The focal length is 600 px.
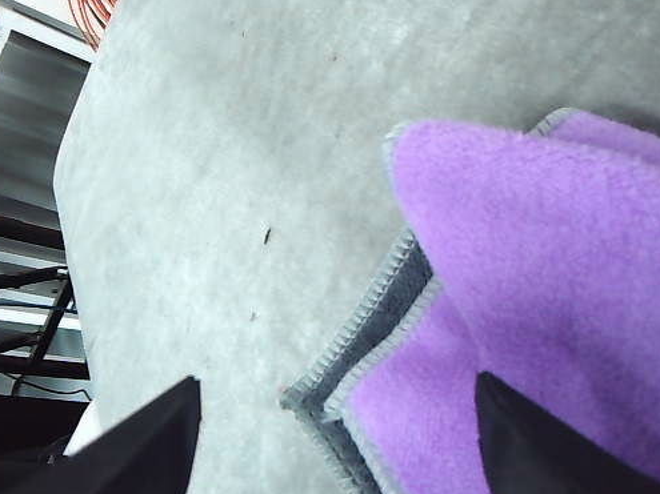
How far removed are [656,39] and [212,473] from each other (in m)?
0.233

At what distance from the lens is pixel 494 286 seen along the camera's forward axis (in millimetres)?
140

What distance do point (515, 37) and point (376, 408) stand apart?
12.1 centimetres

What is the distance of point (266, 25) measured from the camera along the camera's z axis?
33.0 centimetres

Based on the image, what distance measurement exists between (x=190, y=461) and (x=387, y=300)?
87 millimetres

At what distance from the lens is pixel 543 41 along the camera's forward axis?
0.590ft

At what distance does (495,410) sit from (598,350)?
0.102ft

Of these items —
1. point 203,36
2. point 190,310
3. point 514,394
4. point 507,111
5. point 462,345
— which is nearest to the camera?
point 514,394

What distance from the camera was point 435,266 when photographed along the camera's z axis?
152mm

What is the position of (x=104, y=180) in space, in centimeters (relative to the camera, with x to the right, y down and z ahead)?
(-18.5, -5.5, 49.9)

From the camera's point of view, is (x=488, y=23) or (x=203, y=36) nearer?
(x=488, y=23)

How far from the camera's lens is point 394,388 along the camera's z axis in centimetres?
16.3

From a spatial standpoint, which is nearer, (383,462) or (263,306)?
(383,462)

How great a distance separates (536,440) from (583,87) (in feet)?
0.356

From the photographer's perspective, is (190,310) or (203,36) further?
(203,36)

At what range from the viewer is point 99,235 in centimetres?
47.8

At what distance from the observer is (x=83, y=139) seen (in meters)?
0.589

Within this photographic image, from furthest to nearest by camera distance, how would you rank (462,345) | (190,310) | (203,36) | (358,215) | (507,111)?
(203,36) → (190,310) → (358,215) → (507,111) → (462,345)

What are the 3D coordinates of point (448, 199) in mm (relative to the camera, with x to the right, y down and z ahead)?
(29, -12, 147)

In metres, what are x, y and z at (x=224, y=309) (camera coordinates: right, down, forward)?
(-0.051, 0.031, 0.293)

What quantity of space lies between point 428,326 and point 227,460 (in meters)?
0.138

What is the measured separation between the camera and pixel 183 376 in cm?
31.0

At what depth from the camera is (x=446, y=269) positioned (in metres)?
0.150
